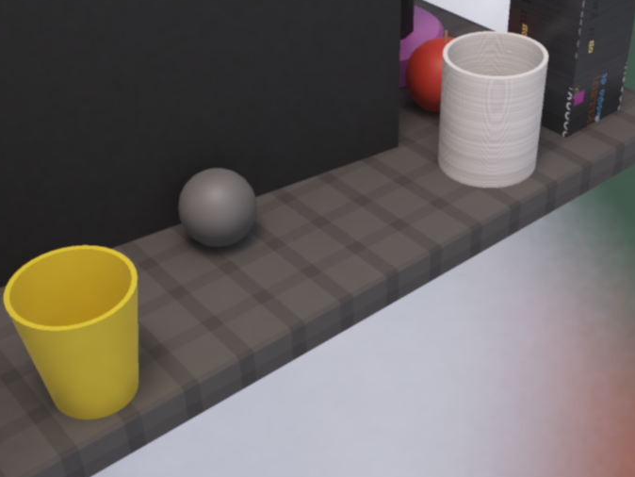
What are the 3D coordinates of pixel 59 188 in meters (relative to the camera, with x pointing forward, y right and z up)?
(0.674, -0.177, 0.035)

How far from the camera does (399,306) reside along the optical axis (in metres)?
2.027

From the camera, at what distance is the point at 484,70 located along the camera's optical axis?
31.11 inches

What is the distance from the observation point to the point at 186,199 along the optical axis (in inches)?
27.22

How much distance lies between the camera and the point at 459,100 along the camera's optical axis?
2.414 ft

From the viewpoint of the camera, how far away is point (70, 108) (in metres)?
0.648

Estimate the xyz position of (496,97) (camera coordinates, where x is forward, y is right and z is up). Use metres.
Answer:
(0.720, 0.131, 0.103)

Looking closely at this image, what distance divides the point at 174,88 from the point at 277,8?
9.2 centimetres

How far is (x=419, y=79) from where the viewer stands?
83.1cm

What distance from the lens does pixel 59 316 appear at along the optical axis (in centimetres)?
60.1

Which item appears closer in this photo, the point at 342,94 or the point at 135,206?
the point at 135,206

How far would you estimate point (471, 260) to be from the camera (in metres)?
2.140

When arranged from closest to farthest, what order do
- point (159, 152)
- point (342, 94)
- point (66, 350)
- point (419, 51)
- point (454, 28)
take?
point (66, 350), point (159, 152), point (342, 94), point (419, 51), point (454, 28)

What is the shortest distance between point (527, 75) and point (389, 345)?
4.149 feet

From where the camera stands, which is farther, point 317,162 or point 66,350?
point 317,162

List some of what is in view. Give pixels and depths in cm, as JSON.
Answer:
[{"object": "mug", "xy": [491, 107], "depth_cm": 72.6}, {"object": "ball", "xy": [218, 207], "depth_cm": 68.2}, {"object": "cup", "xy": [87, 352], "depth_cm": 54.5}]

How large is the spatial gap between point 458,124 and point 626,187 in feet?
5.620

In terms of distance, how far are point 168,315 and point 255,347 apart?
0.069 metres
